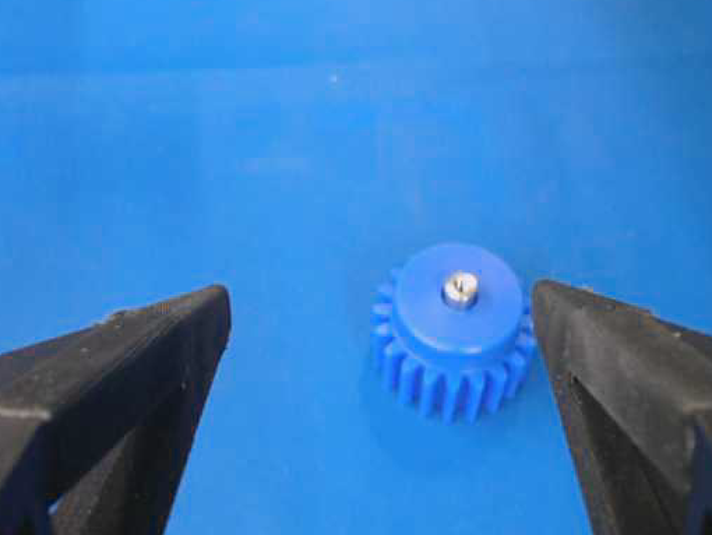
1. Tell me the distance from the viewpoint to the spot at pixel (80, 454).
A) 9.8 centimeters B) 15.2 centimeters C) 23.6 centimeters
A
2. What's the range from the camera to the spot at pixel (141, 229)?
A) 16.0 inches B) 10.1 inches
A
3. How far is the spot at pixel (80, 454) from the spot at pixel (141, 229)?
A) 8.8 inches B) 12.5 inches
B
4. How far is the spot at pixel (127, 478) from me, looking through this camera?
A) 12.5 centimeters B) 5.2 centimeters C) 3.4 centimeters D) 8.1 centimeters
A
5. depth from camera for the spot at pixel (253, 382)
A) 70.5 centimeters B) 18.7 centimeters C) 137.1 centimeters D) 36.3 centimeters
D
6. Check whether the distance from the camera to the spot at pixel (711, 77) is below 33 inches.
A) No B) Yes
B
